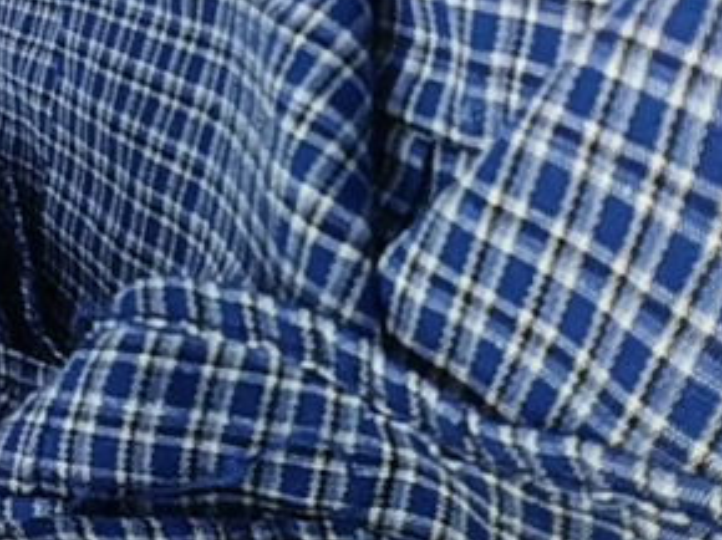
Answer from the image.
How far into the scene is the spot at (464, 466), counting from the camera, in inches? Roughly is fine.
3 inches
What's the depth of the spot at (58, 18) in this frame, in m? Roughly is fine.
0.15 metres
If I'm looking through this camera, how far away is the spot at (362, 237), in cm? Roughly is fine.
10 centimetres
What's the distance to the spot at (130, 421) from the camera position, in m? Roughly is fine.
0.09 metres
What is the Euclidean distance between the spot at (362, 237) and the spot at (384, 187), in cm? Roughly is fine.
1 centimetre
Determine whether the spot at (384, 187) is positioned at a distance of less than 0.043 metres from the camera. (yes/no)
No
